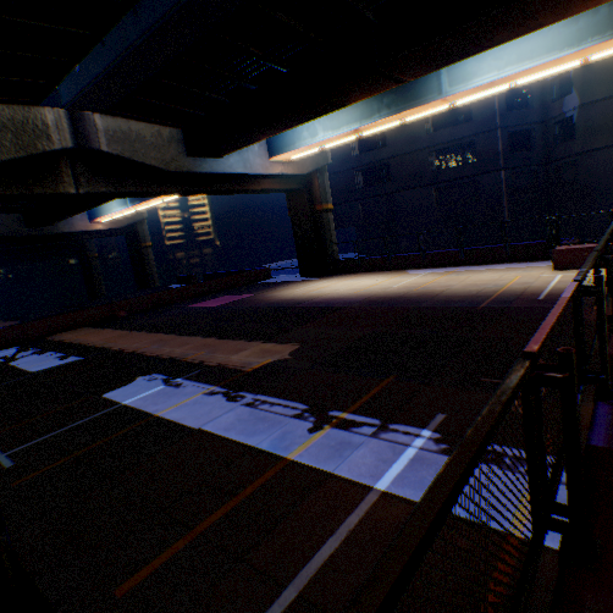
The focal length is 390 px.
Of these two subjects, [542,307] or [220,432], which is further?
[542,307]

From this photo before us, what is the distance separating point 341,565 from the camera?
12.4 feet

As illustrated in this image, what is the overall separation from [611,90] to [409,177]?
14.5 meters

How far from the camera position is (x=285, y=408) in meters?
7.39

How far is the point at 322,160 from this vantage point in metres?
26.0

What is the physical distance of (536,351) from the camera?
237 centimetres

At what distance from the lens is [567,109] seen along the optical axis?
25.6 meters

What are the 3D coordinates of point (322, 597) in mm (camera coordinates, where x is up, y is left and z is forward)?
(-2523, -151, 3505)

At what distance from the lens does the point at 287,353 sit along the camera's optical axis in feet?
35.4

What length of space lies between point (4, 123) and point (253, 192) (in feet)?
42.7

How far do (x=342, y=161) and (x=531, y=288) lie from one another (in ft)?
90.8

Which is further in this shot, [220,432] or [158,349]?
[158,349]

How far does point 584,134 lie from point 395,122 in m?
15.9

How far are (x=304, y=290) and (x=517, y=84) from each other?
13.8 meters

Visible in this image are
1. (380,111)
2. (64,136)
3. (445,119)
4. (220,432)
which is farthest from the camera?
(445,119)

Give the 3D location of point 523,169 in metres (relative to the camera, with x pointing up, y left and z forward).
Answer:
(10.43, -16.49, 28.53)

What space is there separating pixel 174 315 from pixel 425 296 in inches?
513

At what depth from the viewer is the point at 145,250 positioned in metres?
44.7

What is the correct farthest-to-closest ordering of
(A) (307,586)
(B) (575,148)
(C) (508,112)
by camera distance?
(C) (508,112) > (B) (575,148) > (A) (307,586)

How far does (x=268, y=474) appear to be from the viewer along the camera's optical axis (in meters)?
5.44

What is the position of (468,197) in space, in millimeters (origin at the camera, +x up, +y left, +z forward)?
(8849, -13124, 30699)

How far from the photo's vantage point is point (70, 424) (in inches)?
335

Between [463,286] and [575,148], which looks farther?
[575,148]
